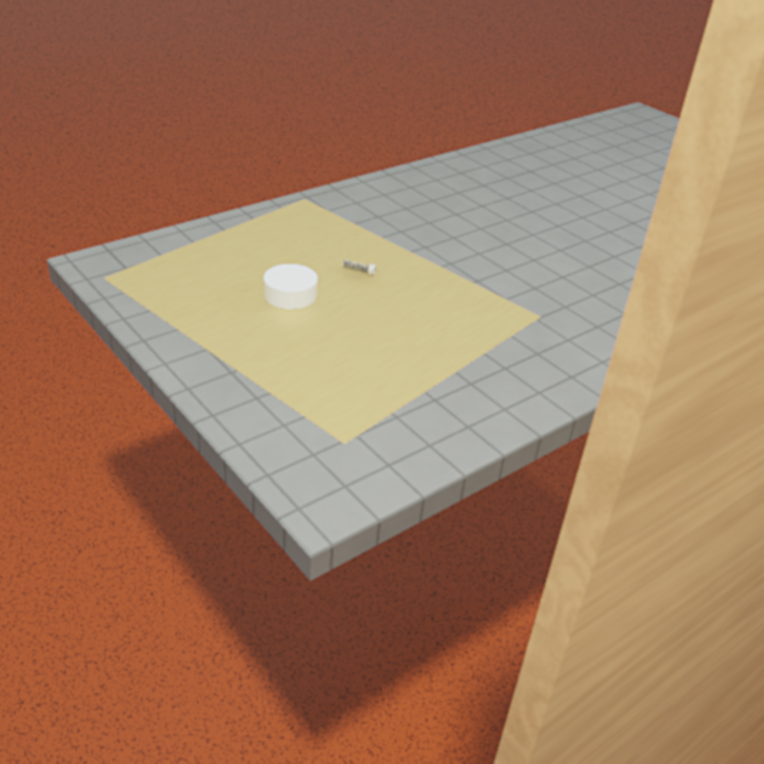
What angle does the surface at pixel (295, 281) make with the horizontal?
0°.
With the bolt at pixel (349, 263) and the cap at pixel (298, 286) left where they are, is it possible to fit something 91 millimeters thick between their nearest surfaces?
No.
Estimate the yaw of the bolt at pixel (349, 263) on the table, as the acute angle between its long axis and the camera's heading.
74°.
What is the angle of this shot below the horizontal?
37°.
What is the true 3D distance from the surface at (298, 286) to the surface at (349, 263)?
93 millimeters.
